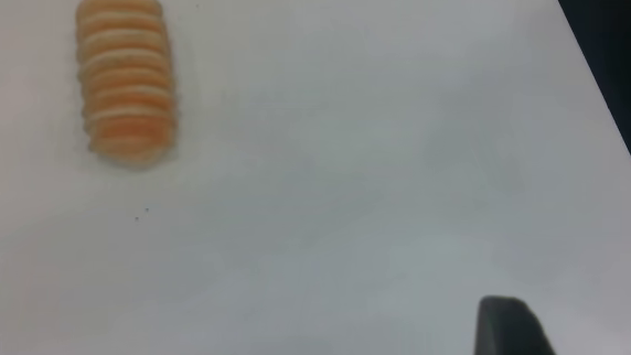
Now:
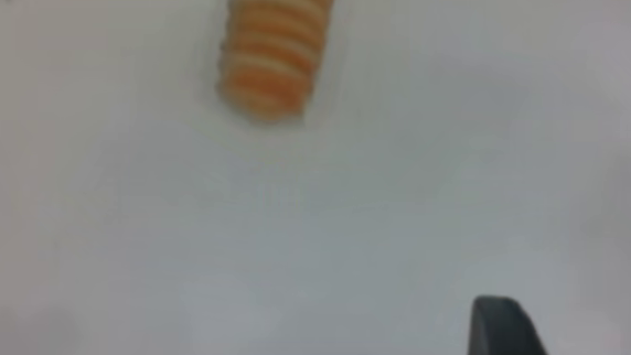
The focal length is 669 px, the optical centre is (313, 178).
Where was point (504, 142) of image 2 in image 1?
[359, 109]
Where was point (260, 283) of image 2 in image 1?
[184, 301]
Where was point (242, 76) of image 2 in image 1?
[105, 128]
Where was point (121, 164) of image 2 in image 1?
[26, 245]
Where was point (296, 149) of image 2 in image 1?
[180, 177]
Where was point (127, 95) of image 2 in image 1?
[14, 186]
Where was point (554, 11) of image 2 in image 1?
out of view
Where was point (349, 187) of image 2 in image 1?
[237, 193]
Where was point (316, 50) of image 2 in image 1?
[165, 87]
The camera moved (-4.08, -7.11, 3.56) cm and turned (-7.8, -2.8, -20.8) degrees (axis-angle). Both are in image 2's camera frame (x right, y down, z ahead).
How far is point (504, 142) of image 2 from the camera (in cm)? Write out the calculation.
Match in image 1: (359, 109)
Lens distortion: small
Without the rotation = (359, 109) rotated by (7.8, 2.8, 20.8) degrees = (431, 44)
Disparity in y = 44 − 142 = -98 px
Pixels from centre = 44 − 178 = -134 px
Depth = (focal length × move down − pixels from centre × move ahead) ÷ disparity = (669 × (-7.11) − (-134) × 3.56) ÷ (-98) = (-4756.59 − (-477.04)) ÷ (-98) = -4279.55 ÷ (-98) = 43.7 cm
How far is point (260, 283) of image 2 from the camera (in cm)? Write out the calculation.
Match in image 1: (184, 301)
Lens distortion: small
Without the rotation = (184, 301) rotated by (7.8, 2.8, 20.8) degrees = (200, 163)
Disparity in y = 163 − 283 = -120 px
Pixels from centre = 163 − 178 = -15 px
Depth = (focal length × move down − pixels from centre × move ahead) ÷ disparity = (669 × (-7.11) − (-15) × 3.56) ÷ (-120) = (-4756.59 − (-53.4)) ÷ (-120) = -4703.19 ÷ (-120) = 39.2 cm
